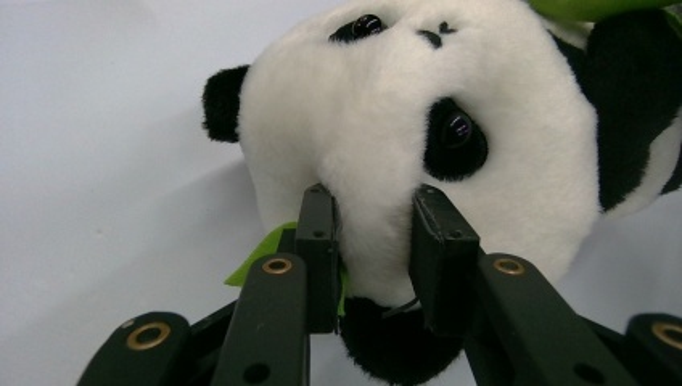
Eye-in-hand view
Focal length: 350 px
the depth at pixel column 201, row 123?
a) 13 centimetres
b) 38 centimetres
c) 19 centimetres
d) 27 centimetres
c
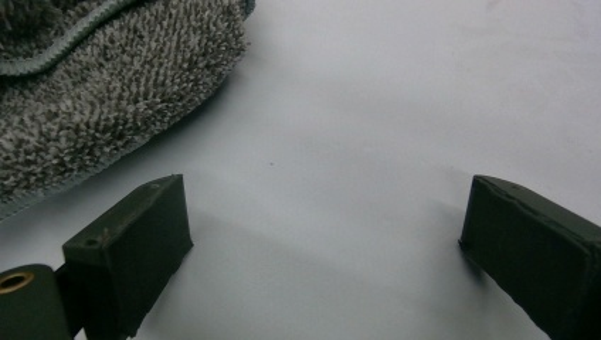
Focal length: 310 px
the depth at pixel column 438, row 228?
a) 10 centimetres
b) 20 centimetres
a
